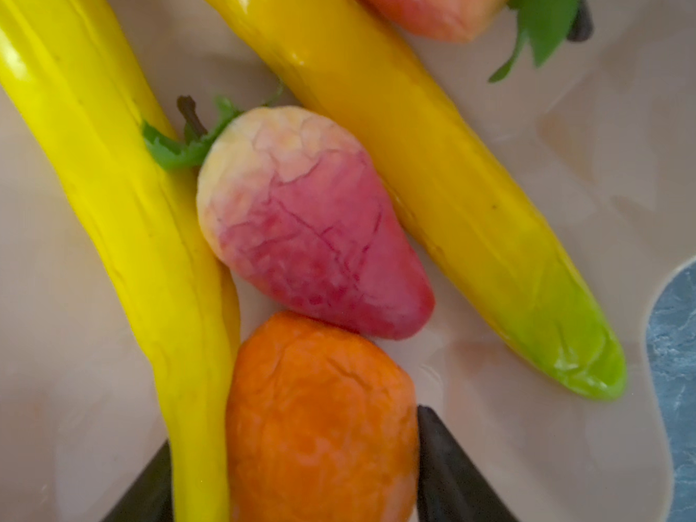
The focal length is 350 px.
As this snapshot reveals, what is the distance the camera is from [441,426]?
95 millimetres

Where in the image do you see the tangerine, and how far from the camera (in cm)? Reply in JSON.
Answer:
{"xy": [316, 361], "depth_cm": 7.7}

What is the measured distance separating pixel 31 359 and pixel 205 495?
6.9 centimetres

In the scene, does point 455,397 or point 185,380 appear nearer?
point 185,380

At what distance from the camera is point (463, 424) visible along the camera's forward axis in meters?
0.117

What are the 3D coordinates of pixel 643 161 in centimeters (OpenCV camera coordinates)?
(7.6, -2.5, 10.1)

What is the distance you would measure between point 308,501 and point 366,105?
0.081 metres

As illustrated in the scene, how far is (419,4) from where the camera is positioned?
2.81 inches

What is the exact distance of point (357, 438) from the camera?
0.075m

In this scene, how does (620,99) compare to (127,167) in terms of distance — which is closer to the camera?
(127,167)

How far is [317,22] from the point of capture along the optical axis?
7.8 centimetres

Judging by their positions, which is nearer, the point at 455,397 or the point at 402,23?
the point at 402,23

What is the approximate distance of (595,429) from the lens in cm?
10.6

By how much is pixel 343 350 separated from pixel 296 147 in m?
0.043

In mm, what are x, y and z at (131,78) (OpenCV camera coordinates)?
(-48, -38, 70)

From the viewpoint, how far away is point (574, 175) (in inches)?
4.31

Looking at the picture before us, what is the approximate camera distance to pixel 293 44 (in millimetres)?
79

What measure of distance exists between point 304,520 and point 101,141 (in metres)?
0.081
